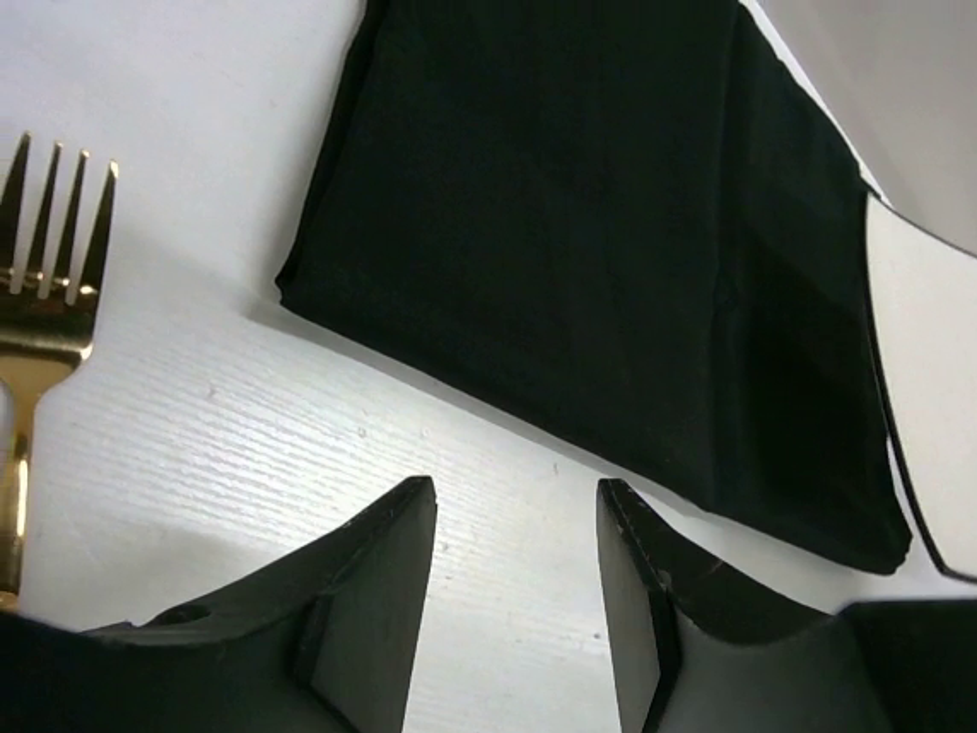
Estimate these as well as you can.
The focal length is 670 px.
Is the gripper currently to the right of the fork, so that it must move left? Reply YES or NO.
YES
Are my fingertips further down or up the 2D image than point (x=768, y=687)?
up
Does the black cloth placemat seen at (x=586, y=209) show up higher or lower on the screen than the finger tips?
higher
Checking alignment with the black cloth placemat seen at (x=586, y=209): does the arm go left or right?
right
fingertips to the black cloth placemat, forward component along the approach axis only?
6.9 inches
